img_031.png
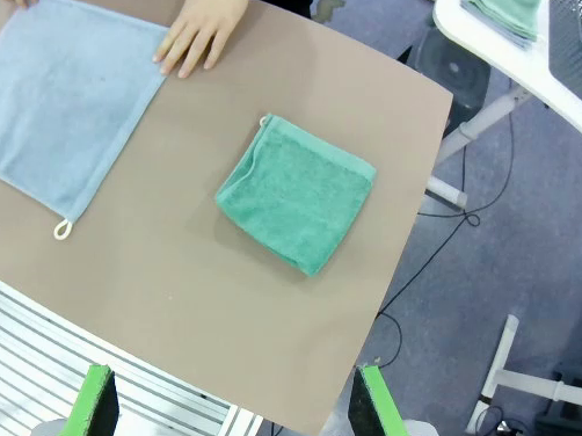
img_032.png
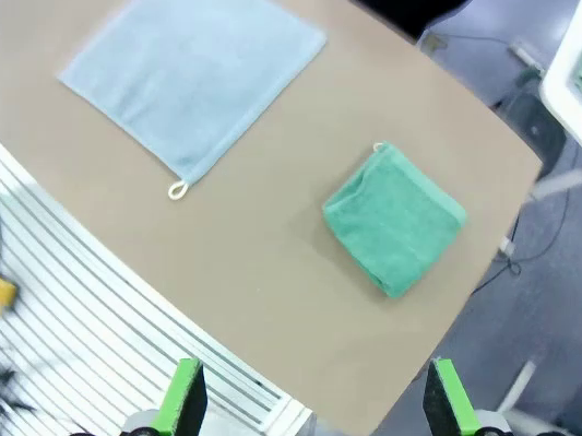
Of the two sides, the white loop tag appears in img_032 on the left.
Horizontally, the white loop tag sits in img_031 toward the left.
